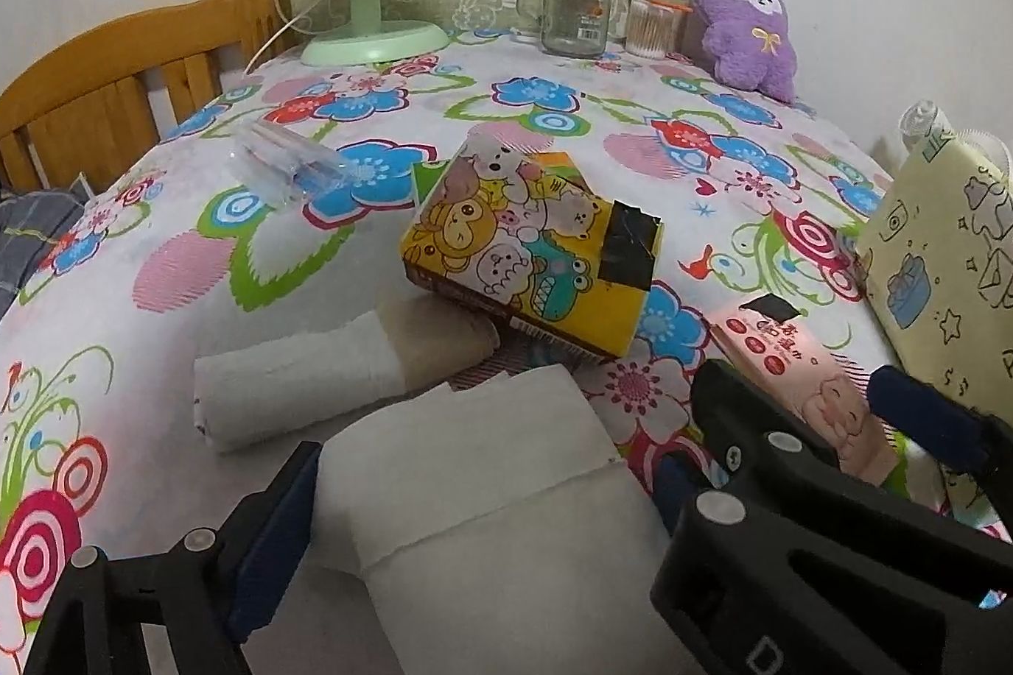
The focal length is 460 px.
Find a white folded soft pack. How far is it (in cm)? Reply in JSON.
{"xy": [501, 517], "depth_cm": 9.0}
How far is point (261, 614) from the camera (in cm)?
6.3
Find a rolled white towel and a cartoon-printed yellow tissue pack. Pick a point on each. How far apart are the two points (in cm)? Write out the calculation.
Rolled white towel: at (294, 386), depth ≈ 11.7 cm
Cartoon-printed yellow tissue pack: at (529, 252), depth ≈ 13.1 cm
Offset across the image ≈ 7.6 cm
Depth offset = 13.1 - 11.7 = 1.4 cm
Total distance = sqrt(offset across the image^2 + depth offset^2) = sqrt(7.6^2 + 1.4^2) = 7.7 cm
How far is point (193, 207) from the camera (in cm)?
20.9
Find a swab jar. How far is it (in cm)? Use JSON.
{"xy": [650, 25], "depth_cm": 43.9}
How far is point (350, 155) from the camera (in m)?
0.24
